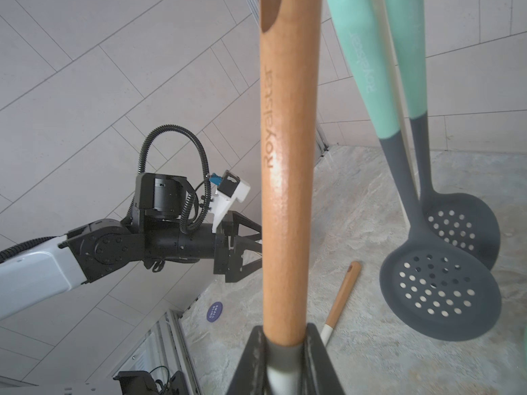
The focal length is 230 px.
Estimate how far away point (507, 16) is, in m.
0.330
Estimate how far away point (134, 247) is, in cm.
32.8
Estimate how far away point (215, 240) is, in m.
0.372
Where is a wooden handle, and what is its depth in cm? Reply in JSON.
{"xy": [291, 8], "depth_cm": 5.0}
